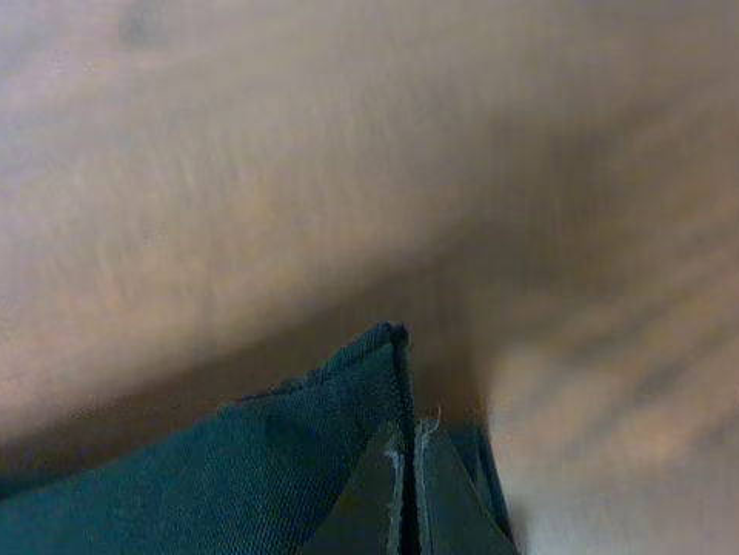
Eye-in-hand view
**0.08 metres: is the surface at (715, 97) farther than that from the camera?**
yes

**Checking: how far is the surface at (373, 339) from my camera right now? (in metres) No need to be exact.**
0.20 metres

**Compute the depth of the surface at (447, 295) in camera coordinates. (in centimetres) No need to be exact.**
19 centimetres

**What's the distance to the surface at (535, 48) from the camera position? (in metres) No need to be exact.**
0.20 metres

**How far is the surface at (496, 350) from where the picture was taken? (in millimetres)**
185 millimetres

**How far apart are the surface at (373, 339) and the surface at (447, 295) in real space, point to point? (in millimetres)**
34 millimetres

